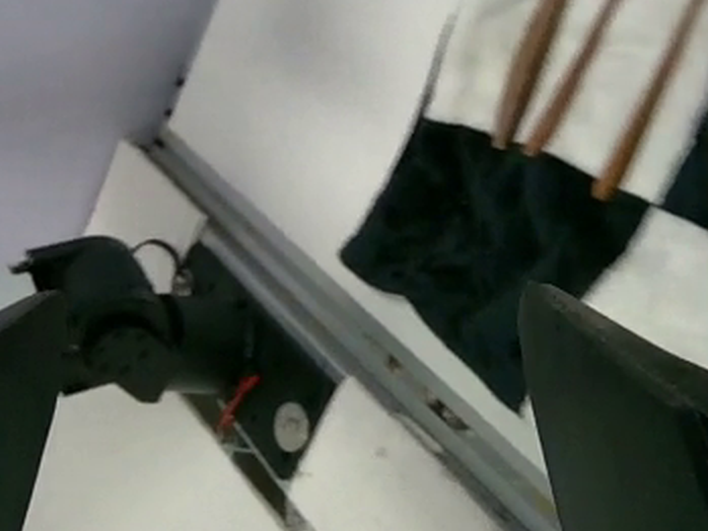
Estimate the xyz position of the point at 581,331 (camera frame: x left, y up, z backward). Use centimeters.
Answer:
(-3.3, -0.9, -12.0)

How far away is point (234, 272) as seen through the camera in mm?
569

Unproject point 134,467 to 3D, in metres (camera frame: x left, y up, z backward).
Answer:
(0.174, -0.159, -0.640)

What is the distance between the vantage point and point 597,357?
0.366 ft

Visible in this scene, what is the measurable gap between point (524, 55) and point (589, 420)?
1.011 feet

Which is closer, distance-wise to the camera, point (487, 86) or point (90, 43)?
point (487, 86)

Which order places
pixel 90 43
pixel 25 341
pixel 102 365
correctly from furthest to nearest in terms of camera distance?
pixel 90 43
pixel 102 365
pixel 25 341

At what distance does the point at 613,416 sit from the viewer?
0.107 metres

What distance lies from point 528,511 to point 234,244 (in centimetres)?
29.4

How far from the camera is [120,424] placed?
26.34 inches

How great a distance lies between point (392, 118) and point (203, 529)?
0.308 metres

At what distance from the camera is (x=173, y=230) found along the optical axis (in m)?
0.646

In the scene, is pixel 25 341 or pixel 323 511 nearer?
pixel 25 341

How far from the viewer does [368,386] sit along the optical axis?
45.8cm

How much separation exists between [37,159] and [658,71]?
1.803 ft

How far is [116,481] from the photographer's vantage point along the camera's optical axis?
2.157 feet

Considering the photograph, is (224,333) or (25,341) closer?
(25,341)

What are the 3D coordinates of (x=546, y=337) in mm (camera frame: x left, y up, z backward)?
(-32, -12, -136)

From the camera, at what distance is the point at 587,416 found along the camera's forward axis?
117 millimetres

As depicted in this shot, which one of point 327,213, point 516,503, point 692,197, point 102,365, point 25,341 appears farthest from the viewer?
point 327,213

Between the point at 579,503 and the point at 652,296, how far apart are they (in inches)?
8.86

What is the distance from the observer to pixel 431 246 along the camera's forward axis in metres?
0.420

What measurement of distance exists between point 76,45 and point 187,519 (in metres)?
0.401
